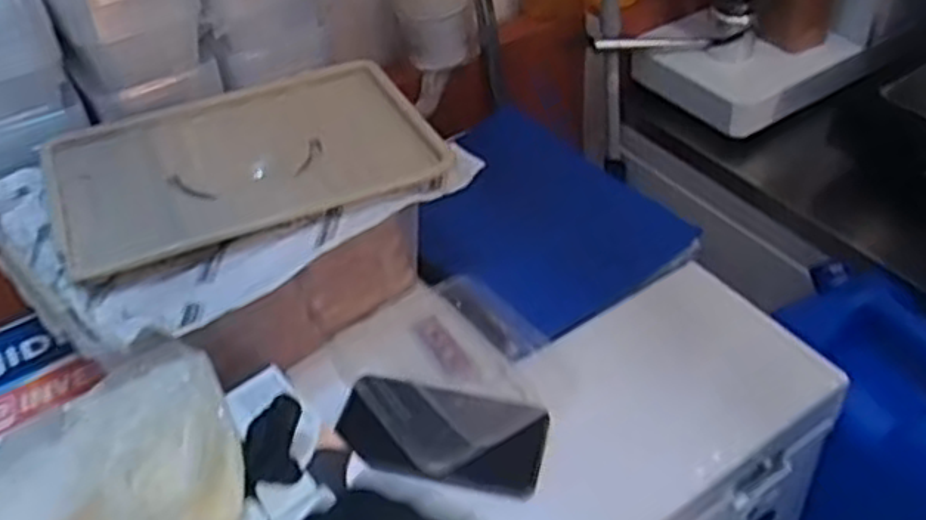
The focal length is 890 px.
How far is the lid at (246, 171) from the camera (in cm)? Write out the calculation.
Edge pixels: (50, 224), (422, 116)
Real span ≈ 33.2 cm
Apparent span = √((422 − 50)² + (224 − 116)²) = 387 px
Depth = focal length × real span / apparent span = 890 × 33.2 / 387 = 76.4 cm
